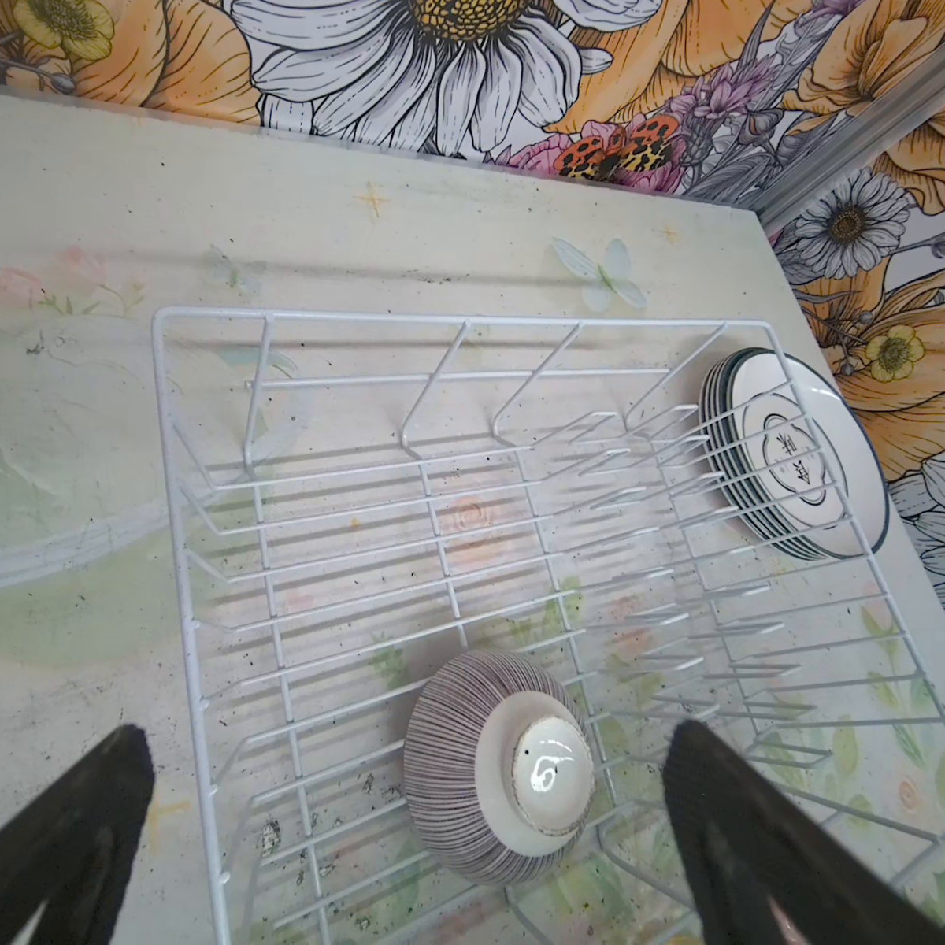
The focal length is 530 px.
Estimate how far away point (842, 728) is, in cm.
46.5
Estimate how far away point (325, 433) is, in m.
0.37
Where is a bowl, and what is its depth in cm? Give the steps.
Position in the image: (496, 746)
Opposite edges: (403, 764), (593, 772)
Apparent size = sqrt((593 - 403)^2 + (772 - 764)^2) = 190 px
True size: about 9.7 cm
Distance = focal length * true size / apparent size = 530 * 9.7 / 190 = 27.1 cm
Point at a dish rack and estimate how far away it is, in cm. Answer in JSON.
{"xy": [443, 483], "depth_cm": 38.9}
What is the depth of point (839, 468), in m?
0.53
